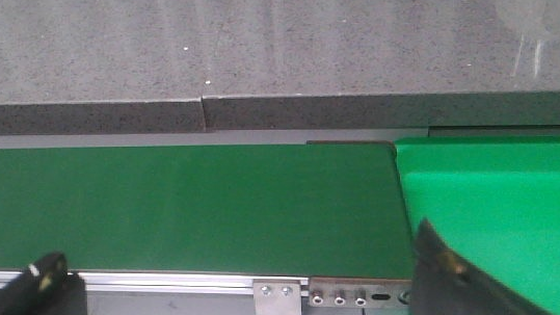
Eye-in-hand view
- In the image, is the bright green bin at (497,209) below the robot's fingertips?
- No
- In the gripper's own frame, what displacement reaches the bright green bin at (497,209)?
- Right 24.0 centimeters, down 15.4 centimeters and forward 33.3 centimeters
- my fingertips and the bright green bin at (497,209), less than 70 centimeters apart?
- Yes
